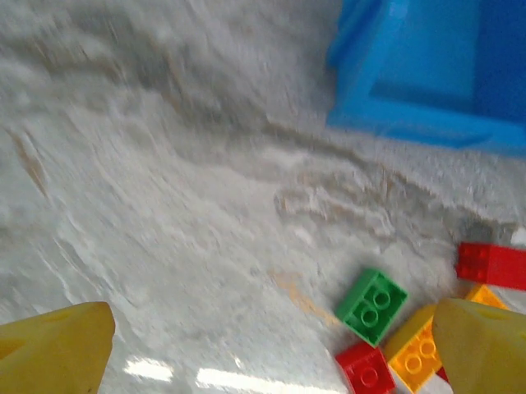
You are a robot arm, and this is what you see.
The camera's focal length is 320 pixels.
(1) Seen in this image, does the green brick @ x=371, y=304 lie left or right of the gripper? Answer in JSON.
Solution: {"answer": "right"}
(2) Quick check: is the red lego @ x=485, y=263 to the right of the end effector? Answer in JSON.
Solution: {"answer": true}
